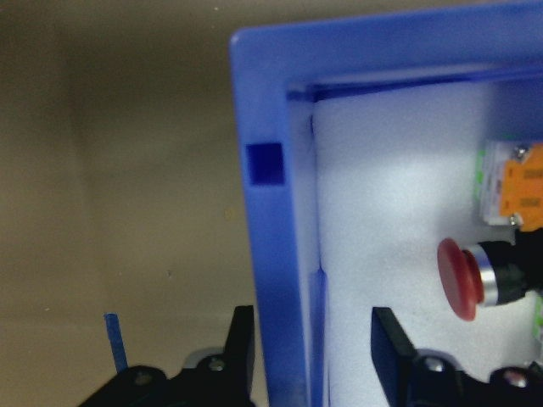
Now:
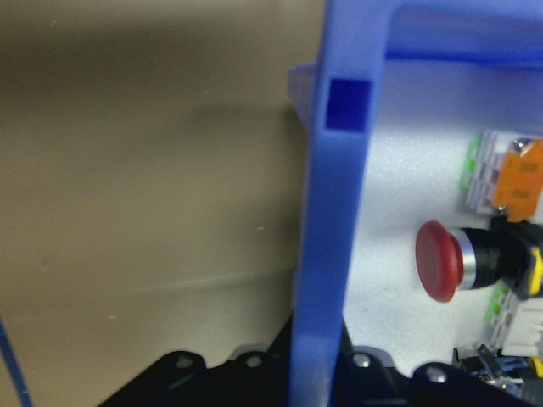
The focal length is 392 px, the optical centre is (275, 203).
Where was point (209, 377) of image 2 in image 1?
on the gripper
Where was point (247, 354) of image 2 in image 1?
on the gripper
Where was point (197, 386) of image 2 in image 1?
on the gripper
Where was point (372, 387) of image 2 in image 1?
on the gripper
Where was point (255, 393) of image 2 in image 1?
on the gripper
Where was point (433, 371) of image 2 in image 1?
on the gripper
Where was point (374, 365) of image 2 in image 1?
on the gripper
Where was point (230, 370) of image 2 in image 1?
on the gripper
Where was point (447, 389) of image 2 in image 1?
on the gripper
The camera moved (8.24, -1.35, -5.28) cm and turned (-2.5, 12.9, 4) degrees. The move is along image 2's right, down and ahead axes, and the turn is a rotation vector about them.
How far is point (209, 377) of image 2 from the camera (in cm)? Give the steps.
Same point in image 1: it moves with the camera, so can't triangulate
Depth ≈ 10.5 cm
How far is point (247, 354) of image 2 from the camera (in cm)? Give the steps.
Same point in image 1: it moves with the camera, so can't triangulate
Depth ≈ 11.7 cm
